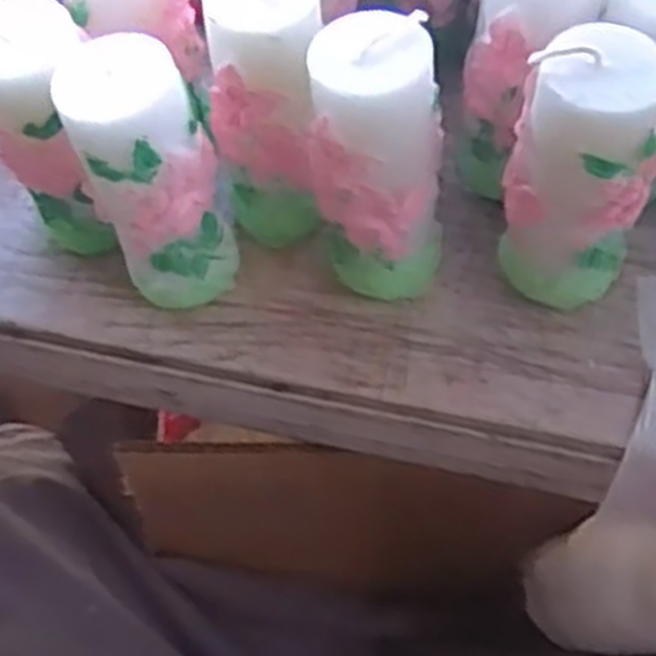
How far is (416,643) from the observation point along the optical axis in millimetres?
535

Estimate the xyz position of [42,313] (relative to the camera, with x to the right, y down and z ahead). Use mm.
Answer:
(-110, -6, 370)

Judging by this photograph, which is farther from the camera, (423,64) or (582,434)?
(582,434)

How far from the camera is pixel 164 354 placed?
363mm

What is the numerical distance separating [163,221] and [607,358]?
0.166 m

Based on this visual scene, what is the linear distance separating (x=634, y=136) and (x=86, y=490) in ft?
1.138

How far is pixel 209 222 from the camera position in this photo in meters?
0.335

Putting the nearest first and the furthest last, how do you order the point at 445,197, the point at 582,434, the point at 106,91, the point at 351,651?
1. the point at 106,91
2. the point at 582,434
3. the point at 445,197
4. the point at 351,651

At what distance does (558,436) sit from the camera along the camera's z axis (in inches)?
13.63

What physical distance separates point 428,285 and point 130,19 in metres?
0.146

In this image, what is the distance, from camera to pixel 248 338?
36.2 cm

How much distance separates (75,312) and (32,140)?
76mm

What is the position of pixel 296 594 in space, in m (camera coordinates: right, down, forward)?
(-0.018, 0.143, 0.538)

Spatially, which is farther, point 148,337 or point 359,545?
point 359,545

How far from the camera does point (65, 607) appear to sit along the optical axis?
0.472 meters

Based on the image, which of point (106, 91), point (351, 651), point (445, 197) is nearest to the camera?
point (106, 91)

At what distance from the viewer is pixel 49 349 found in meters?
0.379

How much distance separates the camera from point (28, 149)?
0.319 meters

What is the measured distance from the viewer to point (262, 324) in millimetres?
364

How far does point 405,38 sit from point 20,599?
0.324m

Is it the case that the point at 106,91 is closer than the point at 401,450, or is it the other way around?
the point at 106,91

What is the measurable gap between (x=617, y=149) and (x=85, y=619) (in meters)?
0.339

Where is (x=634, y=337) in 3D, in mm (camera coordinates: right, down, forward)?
(110, 3, 359)
